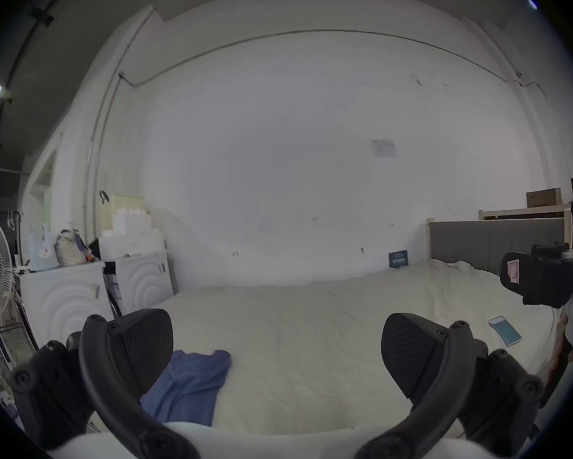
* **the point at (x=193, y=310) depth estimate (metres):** 0.91
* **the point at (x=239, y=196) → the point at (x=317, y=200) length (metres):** 0.61
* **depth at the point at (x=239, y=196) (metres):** 1.44
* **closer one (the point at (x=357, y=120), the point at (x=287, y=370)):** point at (x=287, y=370)
